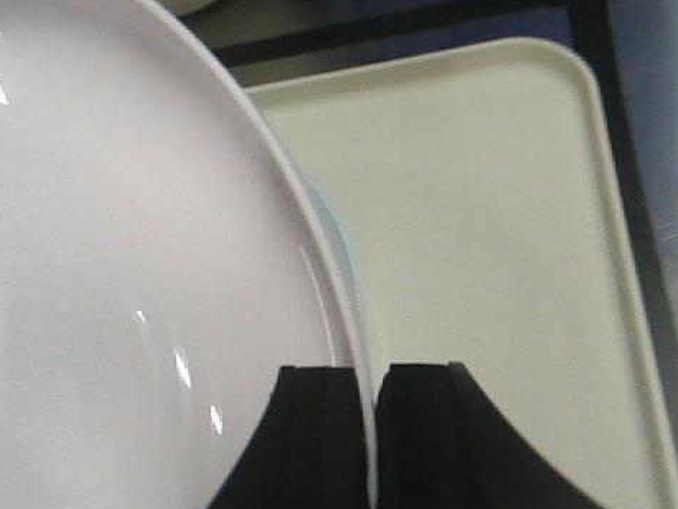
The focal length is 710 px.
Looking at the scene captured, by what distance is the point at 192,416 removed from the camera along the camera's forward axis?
0.165m

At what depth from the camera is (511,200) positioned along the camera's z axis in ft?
0.888

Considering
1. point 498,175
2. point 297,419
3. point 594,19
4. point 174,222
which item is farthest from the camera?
point 594,19

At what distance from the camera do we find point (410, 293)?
267 millimetres

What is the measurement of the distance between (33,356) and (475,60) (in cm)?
21.0

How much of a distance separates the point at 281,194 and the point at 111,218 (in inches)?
1.96

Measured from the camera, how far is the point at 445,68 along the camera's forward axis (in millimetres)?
304

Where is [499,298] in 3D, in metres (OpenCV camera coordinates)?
(0.058, 0.016, 0.256)

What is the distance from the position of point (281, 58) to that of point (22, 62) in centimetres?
19.6

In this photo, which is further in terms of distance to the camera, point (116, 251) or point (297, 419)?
point (116, 251)

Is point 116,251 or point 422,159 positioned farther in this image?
point 422,159

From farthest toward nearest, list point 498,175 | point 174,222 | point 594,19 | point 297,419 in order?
point 594,19 > point 498,175 > point 174,222 > point 297,419

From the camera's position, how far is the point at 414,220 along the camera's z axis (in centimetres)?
28.0

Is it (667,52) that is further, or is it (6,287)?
(667,52)

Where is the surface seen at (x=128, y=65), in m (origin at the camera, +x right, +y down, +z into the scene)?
(-0.046, -0.042, 0.158)

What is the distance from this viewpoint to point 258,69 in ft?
1.158

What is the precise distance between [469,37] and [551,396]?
166 millimetres

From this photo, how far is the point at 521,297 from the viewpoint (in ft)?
0.831

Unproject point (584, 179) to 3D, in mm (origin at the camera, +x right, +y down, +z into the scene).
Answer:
(93, -28, 264)

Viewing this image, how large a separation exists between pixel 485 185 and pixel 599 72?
69 mm

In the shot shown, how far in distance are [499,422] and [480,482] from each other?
1.5 cm

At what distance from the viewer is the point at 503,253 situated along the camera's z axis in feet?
0.861

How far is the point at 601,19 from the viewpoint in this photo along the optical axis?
0.971 ft
